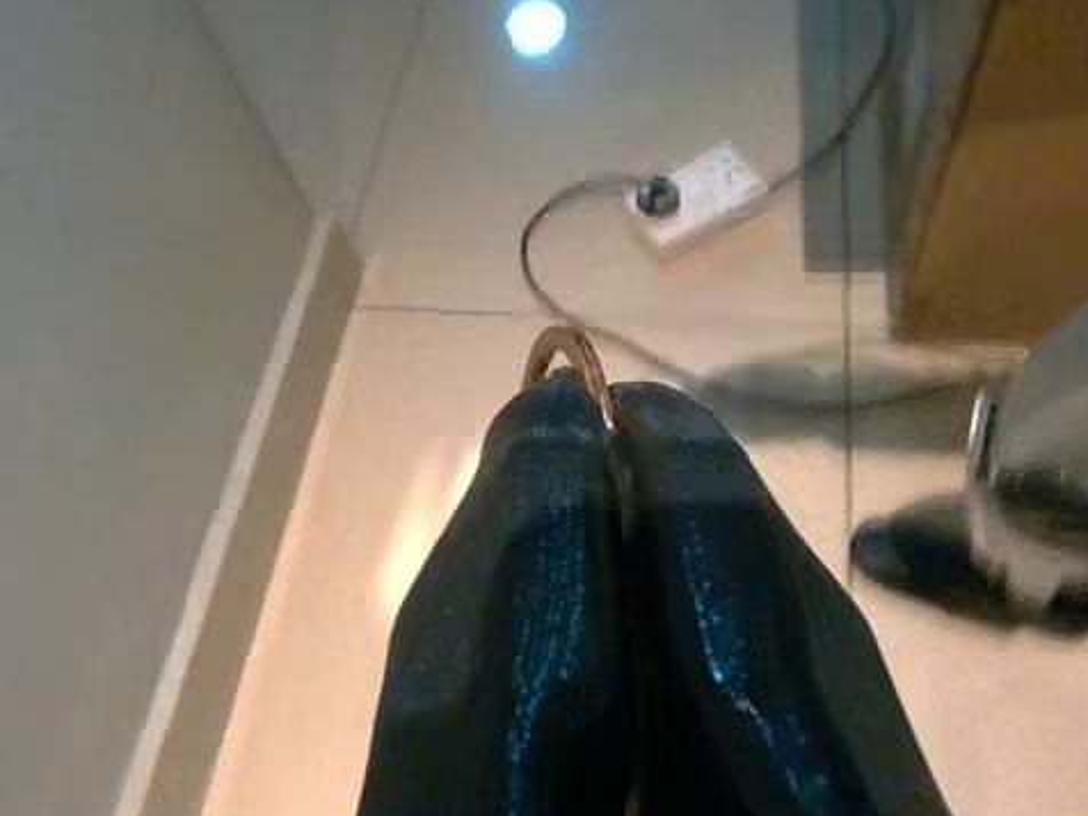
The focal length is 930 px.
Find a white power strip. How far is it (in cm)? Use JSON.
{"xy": [718, 184], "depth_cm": 95.5}
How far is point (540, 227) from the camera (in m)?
0.999
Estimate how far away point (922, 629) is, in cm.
74.9
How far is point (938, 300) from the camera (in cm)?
79.4
